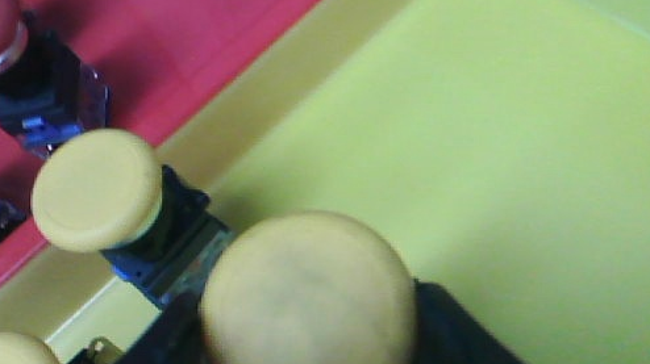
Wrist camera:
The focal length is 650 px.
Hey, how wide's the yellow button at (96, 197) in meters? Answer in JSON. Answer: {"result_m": 0.037}
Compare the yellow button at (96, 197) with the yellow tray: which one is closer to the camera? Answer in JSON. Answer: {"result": "yellow button"}
